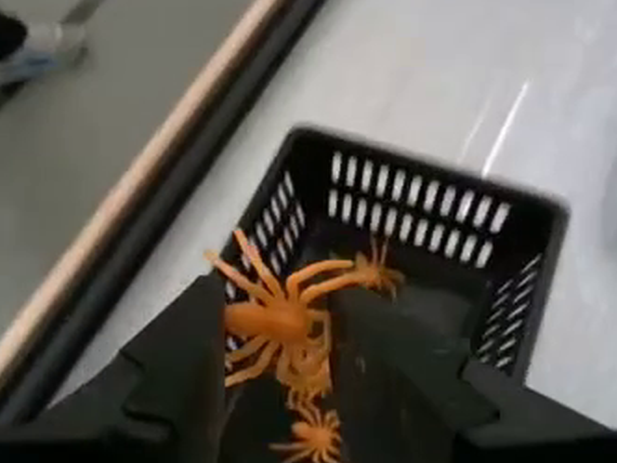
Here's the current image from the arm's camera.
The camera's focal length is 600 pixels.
[request] Where along the depth axis is the point at (216, 168), counting from the camera? Answer in a sentence.
[reply] The depth is 31.6 cm.
[request] Tell me the distance from the viewpoint to the point at (433, 436). Answer in a sentence.
[reply] Its depth is about 6.8 cm.
[request] How much distance separates the camera from the point at (88, 238)? Answer in a sentence.
[reply] I'd estimate 28.1 cm.
[request] Please tell me the depth of the point at (367, 430) as seen from the camera. Tell me briefly.
[reply] 8.8 cm from the camera.
